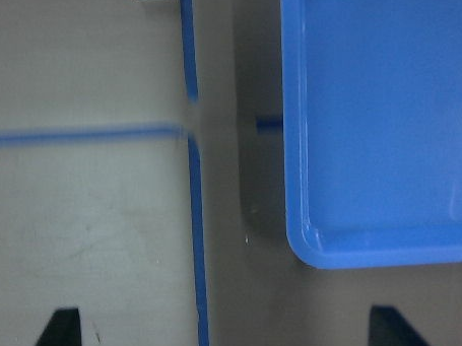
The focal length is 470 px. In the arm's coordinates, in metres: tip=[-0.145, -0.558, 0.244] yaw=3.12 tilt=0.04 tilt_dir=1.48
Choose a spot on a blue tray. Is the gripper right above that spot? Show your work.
Blue tray: pixel (398, 13)
Where the gripper would land: (207, 160)
Error right in the image ≈ 0.161 m
Error up in the image ≈ 0.125 m
Image right, in the arm's axes = (cos(yaw), sin(yaw)) = (cos(3.12), sin(3.12)) = (-1.000, 0.022)
Image up, in the arm's axes = (-sin(yaw), cos(yaw)) = (-0.022, -1.000)
Move = error right × image right + error up × image up = 0.161 × (-1.000, 0.022) + 0.125 × (-0.022, -1.000) = (-0.164, -0.121) m
Target = tip + move = (-0.145, -0.558) + (-0.164, -0.121) = (-0.309, -0.679) m
Distance to move = √((-0.164)² + (-0.121)²) = 0.204 m
Lined up (within 0.02 m)? 0.204 ≥ 0.02, so no
